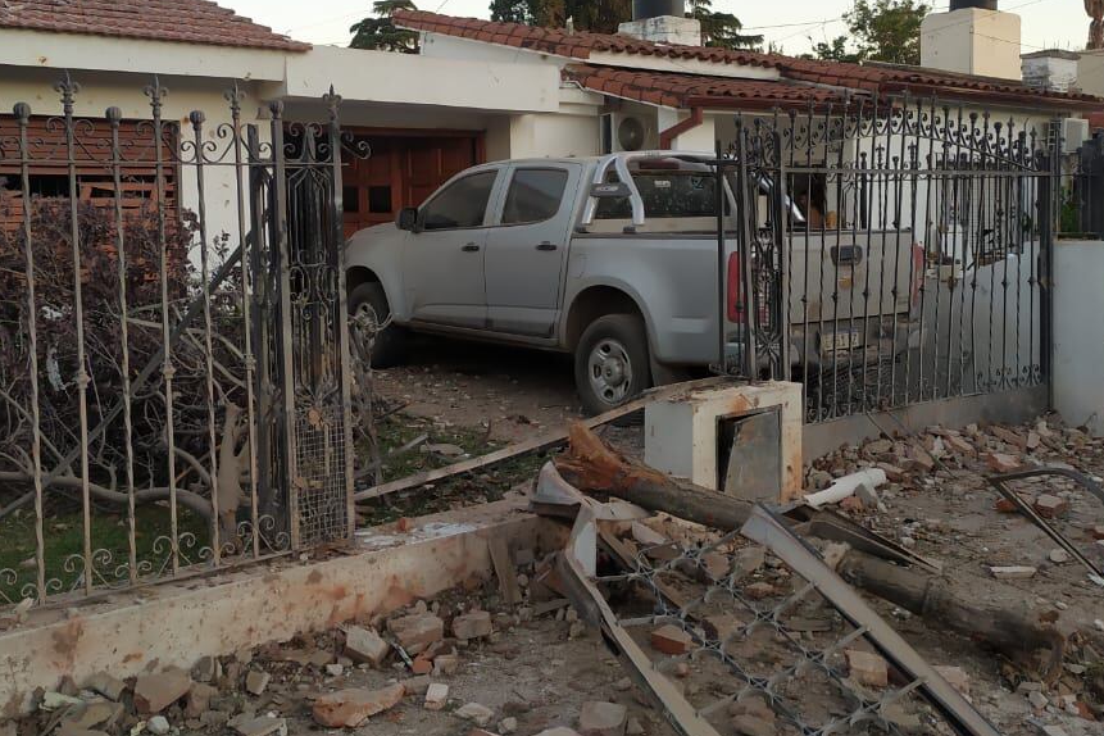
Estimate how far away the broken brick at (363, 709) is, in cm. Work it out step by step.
Endpoints: (310, 707), (404, 696)
Physical size ≈ 30.2 cm
Size in pixels = √((404 - 310)² + (707 - 696)²) = 95 px
Focal length ≈ 1160 px
Distance from the camera = focal length × physical size / size in pixels = 1160 × 30.2 / 95 = 368.8 cm
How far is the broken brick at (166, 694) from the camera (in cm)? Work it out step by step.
Endpoints: (132, 688), (190, 688)
Physical size ≈ 18.6 cm
Size in pixels = 190 - 132 = 58 px
Distance from the camera = focal length × physical size / size in pixels = 1160 × 18.6 / 58 = 372.0 cm
